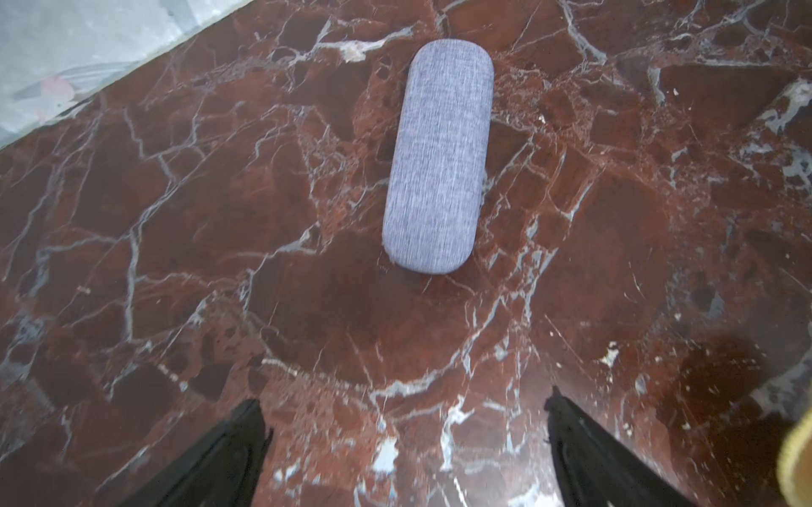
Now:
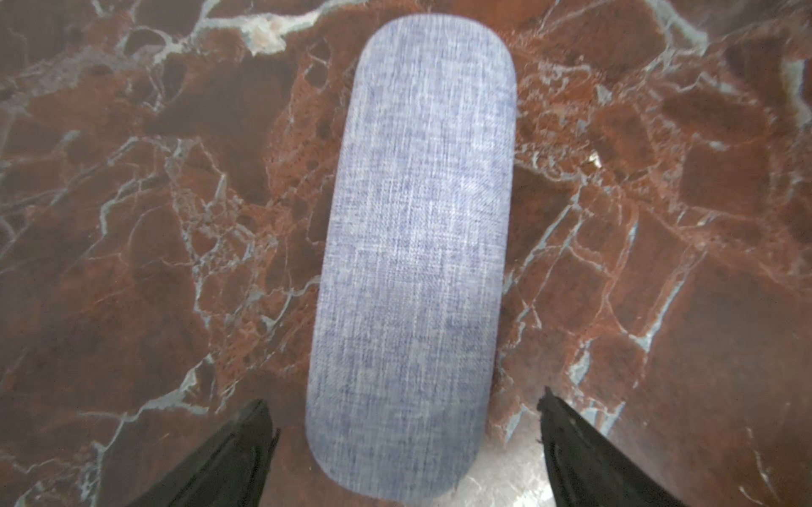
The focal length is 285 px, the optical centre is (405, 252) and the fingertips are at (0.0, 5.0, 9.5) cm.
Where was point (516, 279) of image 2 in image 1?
[496, 181]
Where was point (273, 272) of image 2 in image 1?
[356, 177]
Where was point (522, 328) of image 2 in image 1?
[499, 208]
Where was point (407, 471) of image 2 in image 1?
[435, 248]
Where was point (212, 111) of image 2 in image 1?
[322, 91]
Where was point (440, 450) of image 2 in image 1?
[452, 237]
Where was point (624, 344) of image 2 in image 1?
[558, 217]
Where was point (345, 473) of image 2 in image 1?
[403, 250]
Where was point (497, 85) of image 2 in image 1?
[483, 71]
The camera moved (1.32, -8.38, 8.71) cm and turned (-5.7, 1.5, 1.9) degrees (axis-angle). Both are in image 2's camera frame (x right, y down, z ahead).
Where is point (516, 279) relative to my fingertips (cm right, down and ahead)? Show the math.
In image 1: (496, 181)
Lens distortion: small
With the camera's turn undone = (496, 181) rotated by (5.7, -1.5, -1.9) degrees = (488, 148)
Parallax in y = 148 − 279 = -131 px
Pixels from centre = 148 − 252 = -104 px
Depth = (focal length × move down − pixels from centre × move ahead) ÷ parallax = (285 × (-8.38) − (-104) × 8.71) ÷ (-131) = (-2388.3 − (-905.84)) ÷ (-131) = -1482.46 ÷ (-131) = 11.3 cm
Right of the camera = (x − centre x) × depth ÷ focal length = (516 − 405) × 11.3 ÷ 285 = 4.4 cm
Down from the camera = (y − centre y) × depth ÷ focal length = (279 − 252) × 11.3 ÷ 285 = 1.1 cm
Offset = (right, down, depth) − fingertips = (4.4, 1.1, 11.3) − (0.0, 5.0, 9.5) = (4.4, -3.9, 1.8) cm
Between the fingers? no
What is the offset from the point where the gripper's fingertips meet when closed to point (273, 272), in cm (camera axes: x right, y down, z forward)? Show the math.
In image 1: (356, 177)
Lens distortion: small, but non-square pixels can throw off triangulation
Estimated depth ≈ 12.9 cm
Right of the camera = (x − centre x) × depth ÷ focal length = (273 − 405) × 12.9 ÷ 285 = -6.0 cm
Down from the camera = (y − centre y) × depth ÷ focal length = (272 − 252) × 12.9 ÷ 285 = 0.9 cm
Offset = (right, down, depth) − fingertips = (-6.0, 0.9, 12.9) − (0.0, 5.0, 9.5) = (-6.0, -4.1, 3.4) cm
Between the fingers? no
